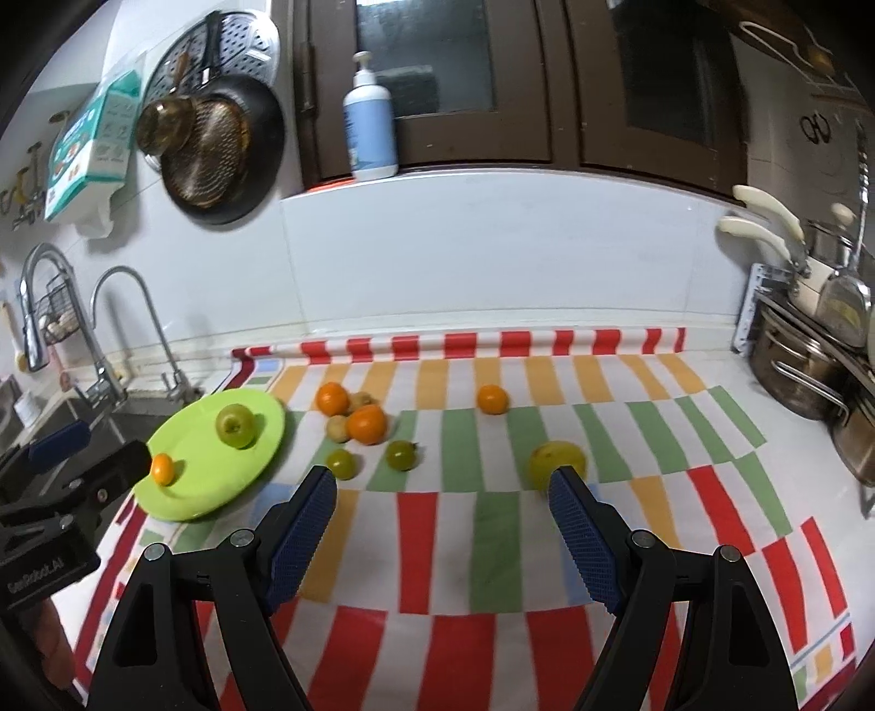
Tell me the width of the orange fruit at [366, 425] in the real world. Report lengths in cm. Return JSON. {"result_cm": 4.1}
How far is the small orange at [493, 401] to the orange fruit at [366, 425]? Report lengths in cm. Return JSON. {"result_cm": 13.5}
